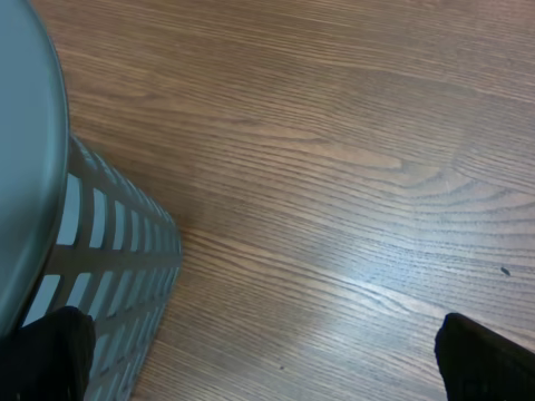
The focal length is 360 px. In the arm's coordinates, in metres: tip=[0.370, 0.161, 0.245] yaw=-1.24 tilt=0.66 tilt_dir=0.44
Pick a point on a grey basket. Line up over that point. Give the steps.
Grey basket: pixel (39, 235)
Where the gripper would land: (284, 289)
Error right in the picture ≈ -0.046 m
Error up in the picture ≈ 0.022 m
Picture right, in the arm's axes = (cos(yaw), sin(yaw)) = (cos(-1.24), sin(-1.24)) = (0.325, -0.946)
Picture up, in the arm's axes = (-sin(yaw), cos(yaw)) = (0.946, 0.325)
Move = error right · picture right + error up · picture up = -0.046 · (0.325, -0.946) + 0.022 · (0.946, 0.325) = (0.006, 0.051) m
Goal = tip + move = (0.370, 0.161) + (0.006, 0.051) = (0.376, 0.212) m
Length of the move = √(0.006² + 0.051²) = 0.051 m
Lined up already (within 0.02 m)? 0.051 ≥ 0.02, so no
